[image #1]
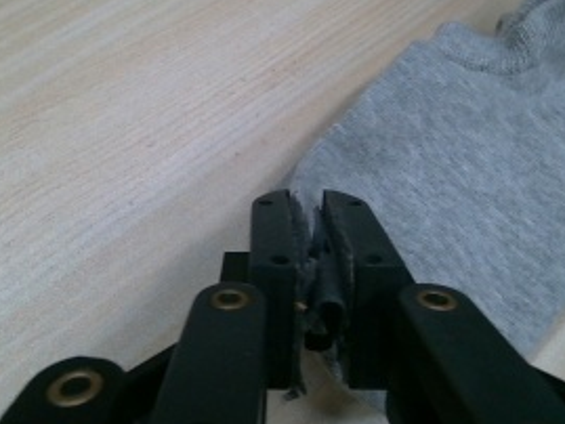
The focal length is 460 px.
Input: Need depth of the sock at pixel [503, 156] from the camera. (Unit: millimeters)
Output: roughly 138 millimeters
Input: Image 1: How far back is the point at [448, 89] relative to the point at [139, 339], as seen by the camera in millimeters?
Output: roughly 36 millimeters
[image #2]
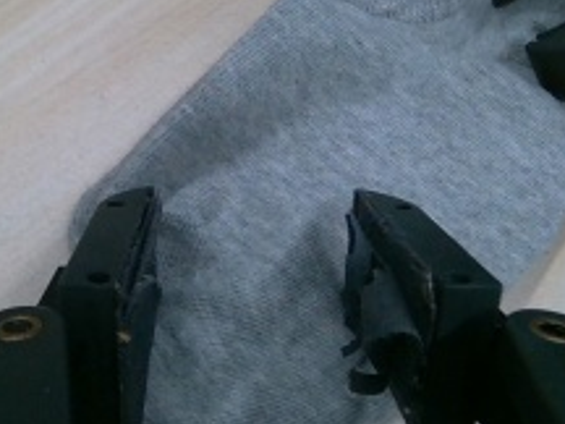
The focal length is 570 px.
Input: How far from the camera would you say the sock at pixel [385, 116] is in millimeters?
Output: roughly 128 millimeters
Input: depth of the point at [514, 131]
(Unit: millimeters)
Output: roughly 134 millimeters
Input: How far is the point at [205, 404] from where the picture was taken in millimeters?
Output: roughly 90 millimeters
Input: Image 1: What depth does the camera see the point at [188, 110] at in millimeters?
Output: roughly 141 millimeters
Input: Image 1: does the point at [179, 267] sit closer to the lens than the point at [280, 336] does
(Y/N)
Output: N
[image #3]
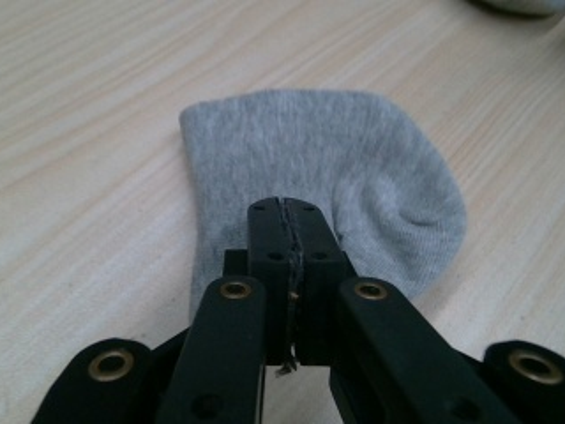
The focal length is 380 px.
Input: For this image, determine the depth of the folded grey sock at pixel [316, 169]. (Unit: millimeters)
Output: roughly 119 millimeters
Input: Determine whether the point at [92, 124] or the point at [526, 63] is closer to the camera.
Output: the point at [92, 124]
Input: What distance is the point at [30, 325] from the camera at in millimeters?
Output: roughly 107 millimeters
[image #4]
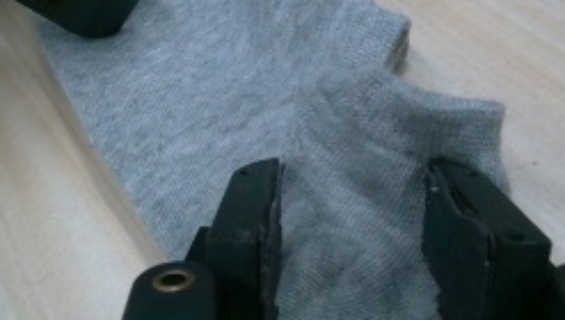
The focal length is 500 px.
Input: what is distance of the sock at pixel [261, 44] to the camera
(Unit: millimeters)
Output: roughly 121 millimeters
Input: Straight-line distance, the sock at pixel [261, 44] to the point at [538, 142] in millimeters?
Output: roughly 73 millimeters
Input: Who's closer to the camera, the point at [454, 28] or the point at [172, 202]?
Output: the point at [172, 202]
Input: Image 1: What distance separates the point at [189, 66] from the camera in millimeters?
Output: roughly 148 millimeters
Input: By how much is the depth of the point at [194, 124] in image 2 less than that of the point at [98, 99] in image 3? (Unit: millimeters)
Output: 44 millimeters
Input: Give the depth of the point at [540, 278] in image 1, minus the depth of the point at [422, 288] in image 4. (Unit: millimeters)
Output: 26 millimeters
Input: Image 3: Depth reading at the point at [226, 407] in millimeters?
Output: roughly 47 millimeters
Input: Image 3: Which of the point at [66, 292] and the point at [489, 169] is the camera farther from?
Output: the point at [489, 169]
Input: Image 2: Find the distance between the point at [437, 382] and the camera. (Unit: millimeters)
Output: roughly 75 millimeters
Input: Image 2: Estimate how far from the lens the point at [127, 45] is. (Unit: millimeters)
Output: roughly 140 millimeters
